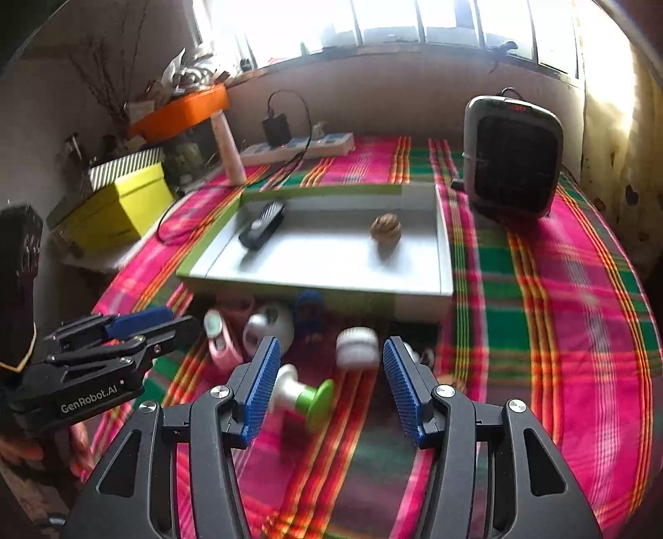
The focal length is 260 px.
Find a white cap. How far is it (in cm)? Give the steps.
Position in the image: (357, 347)
Edge pixels: (356, 326), (358, 370)
Size in pixels = √((358 − 356)² + (370 − 326)²) = 44 px
Real size ≈ 2.7 cm
Distance = focal length × real size ÷ size in pixels = 260 × 2.7 ÷ 44 = 16.0 cm
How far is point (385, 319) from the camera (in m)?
0.184
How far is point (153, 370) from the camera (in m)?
0.187
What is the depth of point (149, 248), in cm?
34.9
